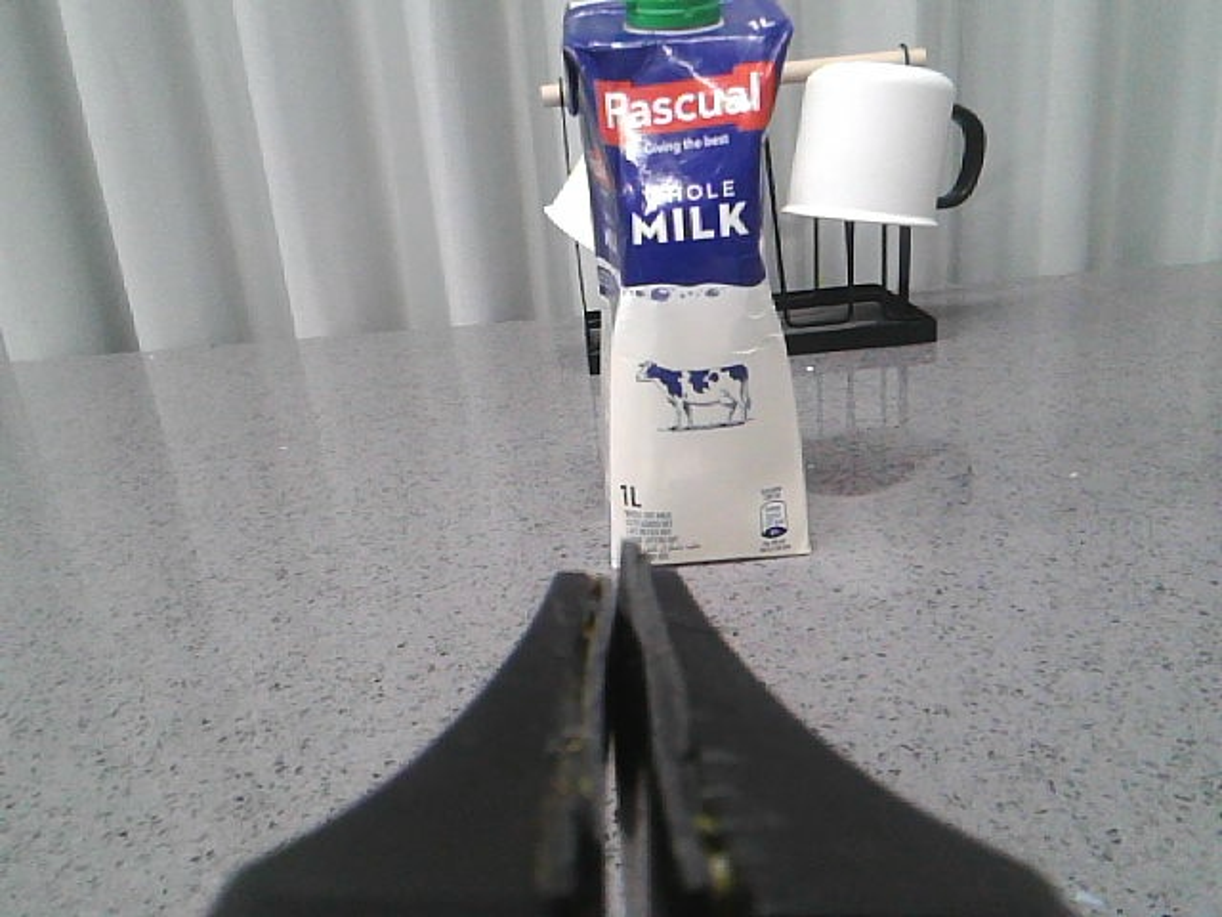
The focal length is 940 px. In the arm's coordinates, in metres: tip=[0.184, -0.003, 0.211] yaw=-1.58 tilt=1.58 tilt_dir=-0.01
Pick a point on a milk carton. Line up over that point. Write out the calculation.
Milk carton: pixel (692, 289)
Going straight down, the gripper lands: below the picture
Offset right in the picture ≈ 0.028 m
Offset up in the picture ≈ 0.203 m
Picture right, in the arm's axes = (cos(yaw), sin(yaw)) = (cos(-1.58), sin(-1.58)) = (-0.009, -1.000)
Picture up, in the arm's axes = (-sin(yaw), cos(yaw)) = (1.000, -0.009)
Move = offset right · picture right + offset up · picture up = 0.028 · (-0.009, -1.000) + 0.203 · (1.000, -0.009) = (0.203, -0.030) m
New position = tip + move = (0.184, -0.003) + (0.203, -0.030) = (0.387, -0.033) m
Distance to move = √(0.203² + (-0.030)²) = 0.205 m
Lined up before the move (within 0.02 m)? 0.205 ≥ 0.02, so no
